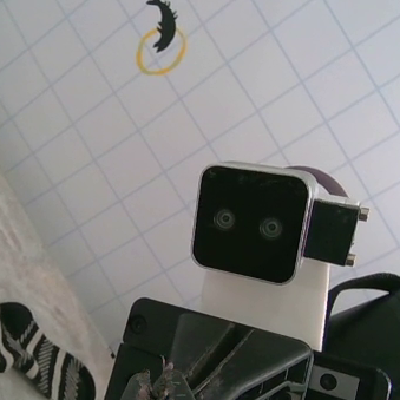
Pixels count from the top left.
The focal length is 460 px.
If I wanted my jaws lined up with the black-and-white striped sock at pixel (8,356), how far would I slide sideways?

Left: 15.2 cm.

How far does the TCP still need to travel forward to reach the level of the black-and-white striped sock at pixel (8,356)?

About 30.9 cm.

